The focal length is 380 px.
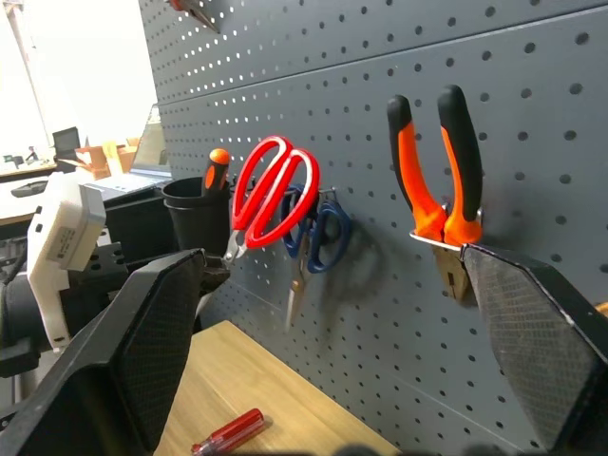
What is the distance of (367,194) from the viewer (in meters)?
0.322

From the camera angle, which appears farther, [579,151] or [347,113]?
[347,113]

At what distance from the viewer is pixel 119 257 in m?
0.243

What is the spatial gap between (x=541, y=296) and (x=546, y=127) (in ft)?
0.572

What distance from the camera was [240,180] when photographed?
31.4cm

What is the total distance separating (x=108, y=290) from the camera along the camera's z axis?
0.765ft

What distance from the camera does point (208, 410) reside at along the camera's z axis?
48.0 cm

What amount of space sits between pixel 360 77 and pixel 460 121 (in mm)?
130

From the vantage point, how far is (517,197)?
0.741 ft

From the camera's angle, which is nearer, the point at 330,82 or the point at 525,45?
the point at 525,45

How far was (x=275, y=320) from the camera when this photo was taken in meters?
0.532

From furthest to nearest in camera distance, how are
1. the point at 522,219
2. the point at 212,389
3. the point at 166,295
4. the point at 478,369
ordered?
the point at 212,389
the point at 478,369
the point at 522,219
the point at 166,295

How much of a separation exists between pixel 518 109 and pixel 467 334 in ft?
0.536

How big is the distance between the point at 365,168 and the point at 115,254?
20.1 cm

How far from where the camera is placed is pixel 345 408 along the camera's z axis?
0.448 metres

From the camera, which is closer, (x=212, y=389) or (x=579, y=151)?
(x=579, y=151)

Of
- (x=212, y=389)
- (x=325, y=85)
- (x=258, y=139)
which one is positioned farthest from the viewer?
(x=212, y=389)

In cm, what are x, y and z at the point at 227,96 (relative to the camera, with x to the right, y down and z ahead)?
(-9.1, -16.6, 47.0)

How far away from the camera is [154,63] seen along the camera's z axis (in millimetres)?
613

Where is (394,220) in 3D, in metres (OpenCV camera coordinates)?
(0.077, -0.006, 0.305)

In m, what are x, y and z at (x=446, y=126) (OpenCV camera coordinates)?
(0.075, -0.052, 0.191)
